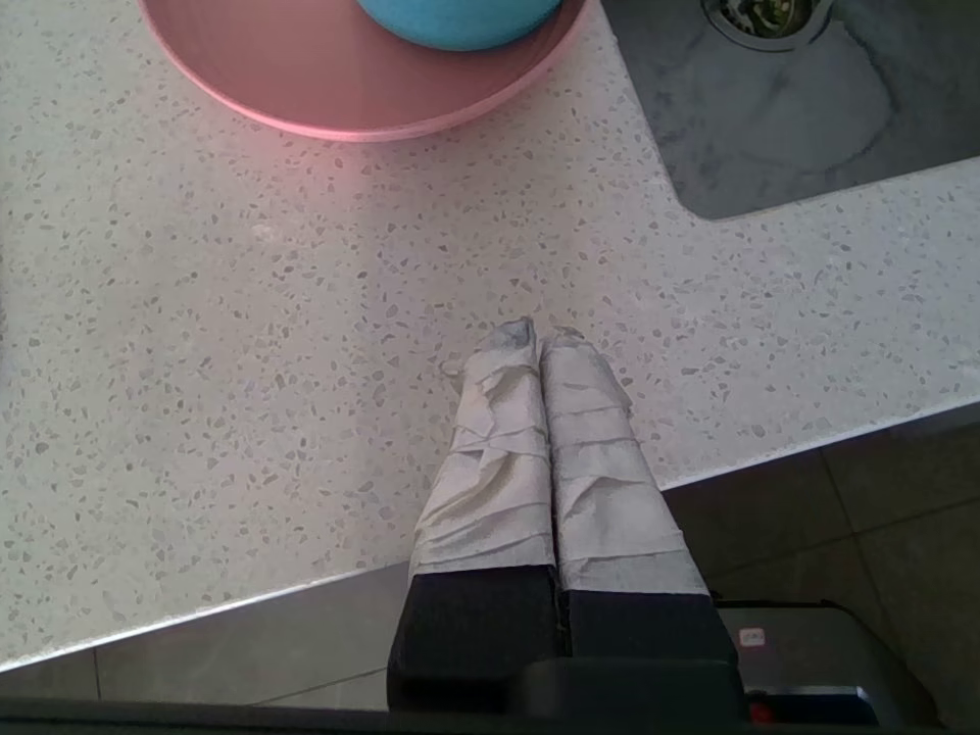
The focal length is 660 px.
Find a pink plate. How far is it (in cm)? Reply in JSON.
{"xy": [322, 86], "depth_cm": 29.1}
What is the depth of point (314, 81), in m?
0.29
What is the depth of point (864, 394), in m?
0.26
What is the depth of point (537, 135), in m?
0.29
